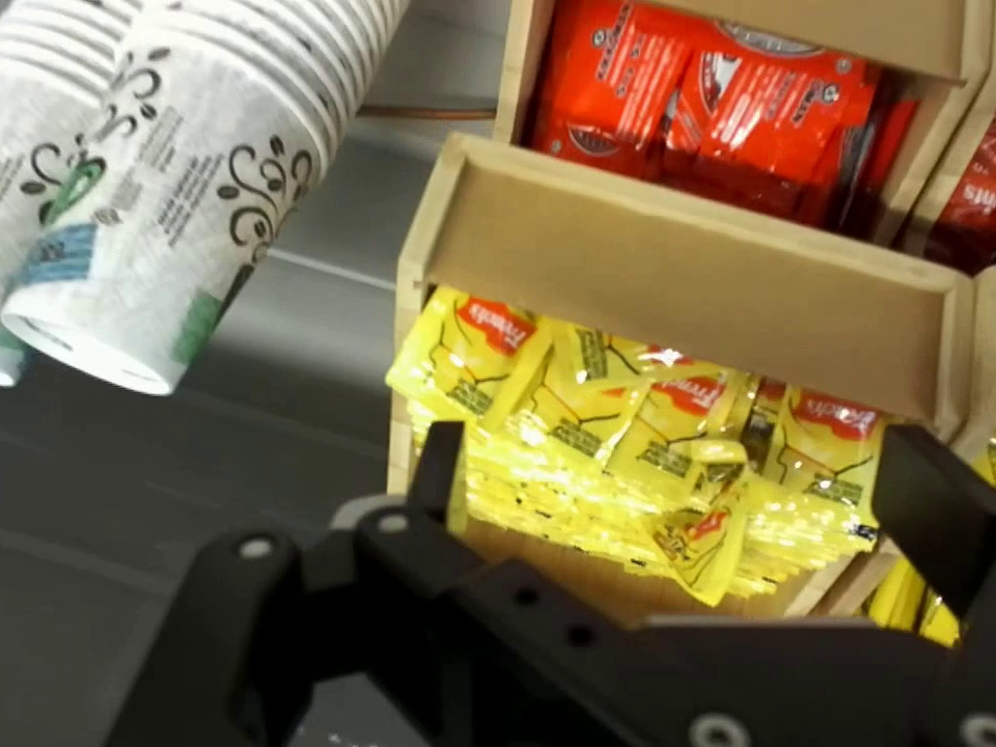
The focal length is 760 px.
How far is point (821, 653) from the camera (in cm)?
9.1
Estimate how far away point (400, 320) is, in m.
0.235
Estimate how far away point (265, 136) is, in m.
0.286
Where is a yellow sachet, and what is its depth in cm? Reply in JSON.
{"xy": [451, 369], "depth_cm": 23.6}
